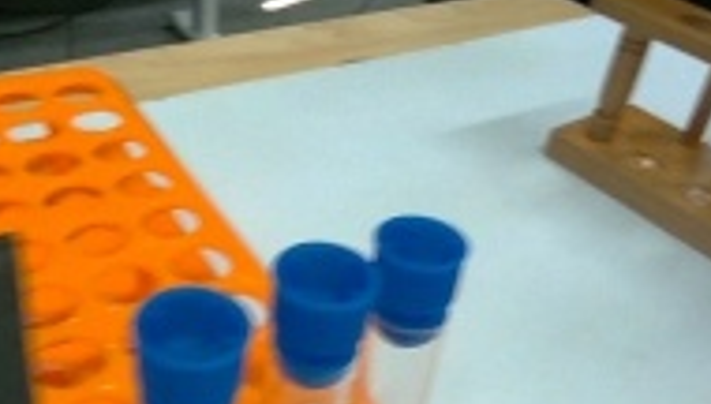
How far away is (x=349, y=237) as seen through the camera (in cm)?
33.7

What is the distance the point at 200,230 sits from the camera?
0.812 feet

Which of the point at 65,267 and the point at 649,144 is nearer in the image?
the point at 65,267

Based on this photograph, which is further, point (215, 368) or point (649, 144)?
point (649, 144)

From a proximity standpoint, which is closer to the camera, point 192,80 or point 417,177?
point 417,177

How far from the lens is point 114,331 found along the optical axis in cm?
20.7

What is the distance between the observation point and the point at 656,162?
15.56 inches

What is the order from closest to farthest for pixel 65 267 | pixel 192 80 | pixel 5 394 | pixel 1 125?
pixel 5 394, pixel 65 267, pixel 1 125, pixel 192 80

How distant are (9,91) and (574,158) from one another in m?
0.257

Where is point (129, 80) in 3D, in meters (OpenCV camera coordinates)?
(-0.130, -0.069, 0.467)

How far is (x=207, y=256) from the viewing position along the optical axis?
0.801 feet

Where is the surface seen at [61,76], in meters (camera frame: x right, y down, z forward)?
(-0.114, -0.048, 0.315)

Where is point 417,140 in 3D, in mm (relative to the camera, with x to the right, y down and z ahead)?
(31, -31, 412)

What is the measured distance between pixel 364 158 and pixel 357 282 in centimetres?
26.5

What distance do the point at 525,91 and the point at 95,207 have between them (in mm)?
296

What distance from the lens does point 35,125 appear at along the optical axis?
28.9 cm

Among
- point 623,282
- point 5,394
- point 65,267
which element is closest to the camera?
point 5,394

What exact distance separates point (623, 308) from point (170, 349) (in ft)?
0.816

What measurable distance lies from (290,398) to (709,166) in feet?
1.065

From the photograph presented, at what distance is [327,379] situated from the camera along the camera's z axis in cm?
12.9

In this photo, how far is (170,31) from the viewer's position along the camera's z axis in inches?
78.03

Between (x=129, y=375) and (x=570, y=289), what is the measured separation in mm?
193

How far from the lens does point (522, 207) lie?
372mm
